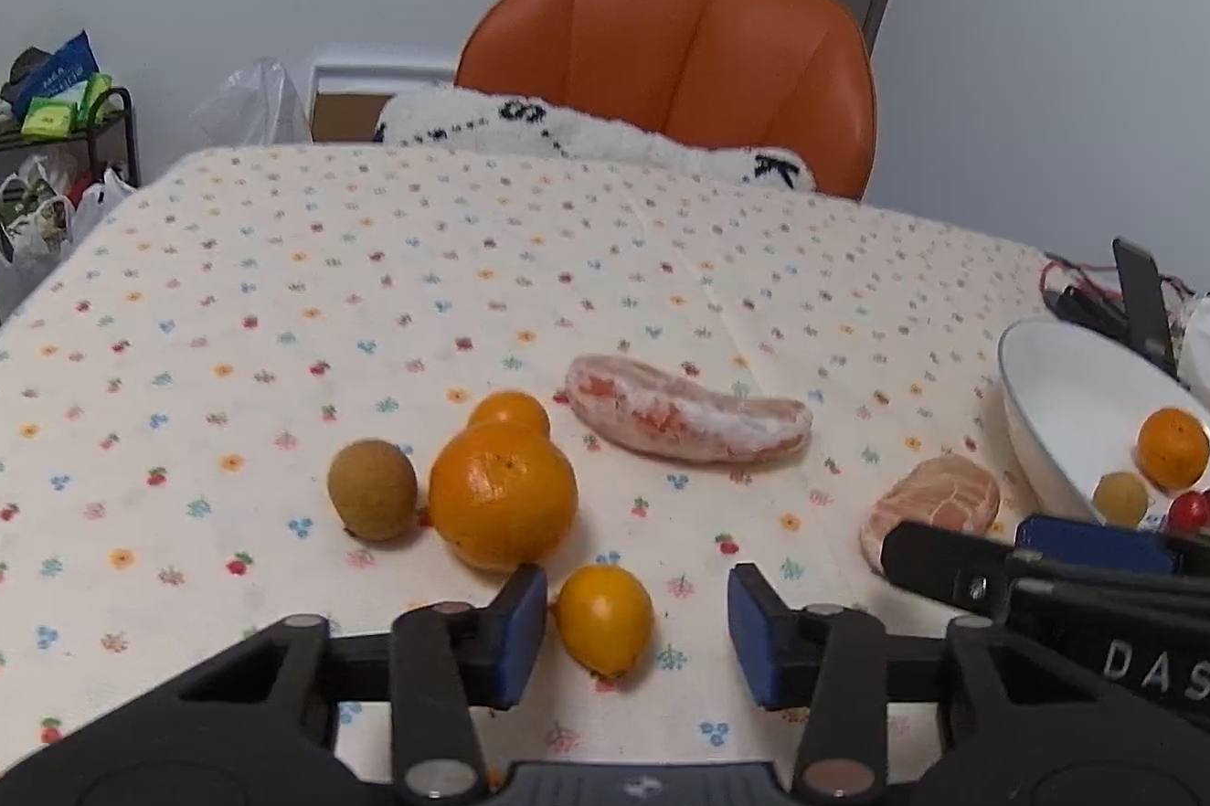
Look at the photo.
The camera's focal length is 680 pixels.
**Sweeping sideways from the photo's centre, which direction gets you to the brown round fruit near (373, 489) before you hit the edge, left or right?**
left

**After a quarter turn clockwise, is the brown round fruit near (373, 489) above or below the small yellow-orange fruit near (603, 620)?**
above

